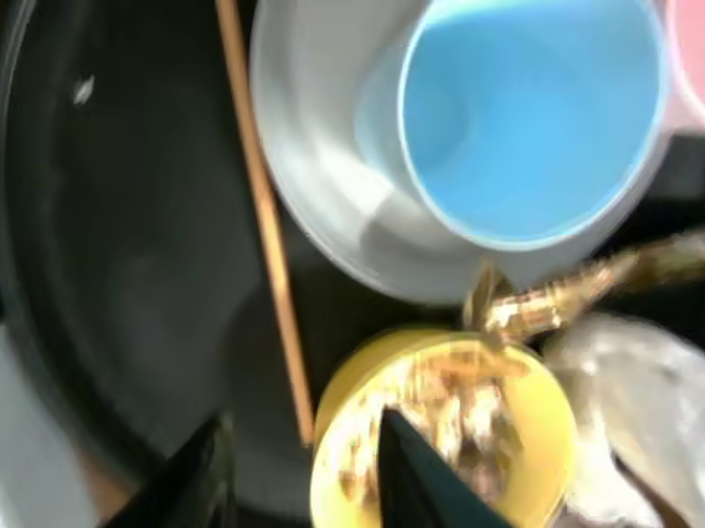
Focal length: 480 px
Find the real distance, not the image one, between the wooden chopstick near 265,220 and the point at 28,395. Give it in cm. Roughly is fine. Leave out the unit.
12
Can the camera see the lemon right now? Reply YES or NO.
NO
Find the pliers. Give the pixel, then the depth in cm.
not visible
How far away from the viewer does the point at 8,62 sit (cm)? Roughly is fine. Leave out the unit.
15
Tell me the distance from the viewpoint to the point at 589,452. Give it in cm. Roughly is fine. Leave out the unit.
22
